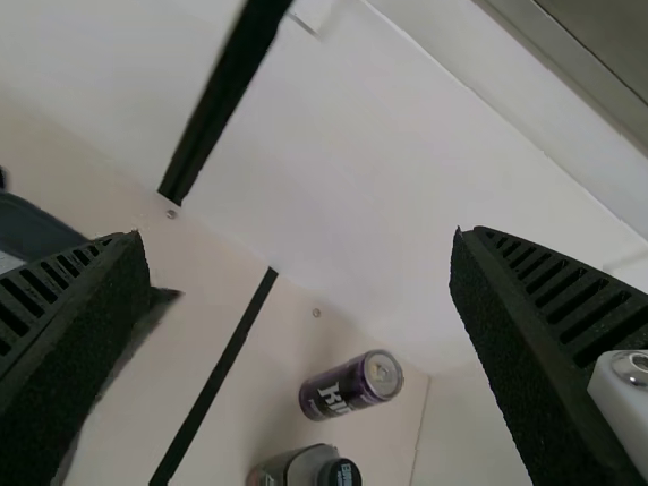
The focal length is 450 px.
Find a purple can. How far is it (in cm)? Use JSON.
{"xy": [369, 378], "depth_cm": 48.8}
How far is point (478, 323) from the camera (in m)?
0.098
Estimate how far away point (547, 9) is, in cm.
47.2
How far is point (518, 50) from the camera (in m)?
0.504
